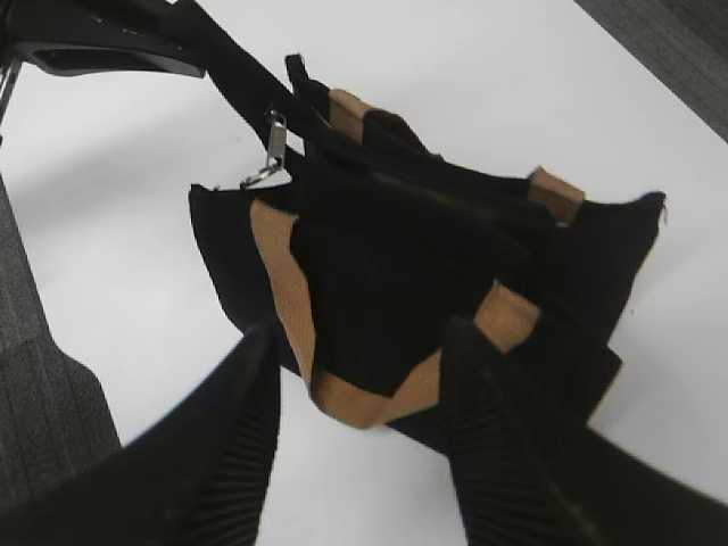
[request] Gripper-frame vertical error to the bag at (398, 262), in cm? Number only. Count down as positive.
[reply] 5.2
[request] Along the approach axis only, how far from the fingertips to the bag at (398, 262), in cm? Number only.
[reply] 16.4
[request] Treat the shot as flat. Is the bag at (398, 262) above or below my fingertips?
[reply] above
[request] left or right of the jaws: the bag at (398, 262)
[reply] right
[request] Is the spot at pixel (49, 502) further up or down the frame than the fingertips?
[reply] down
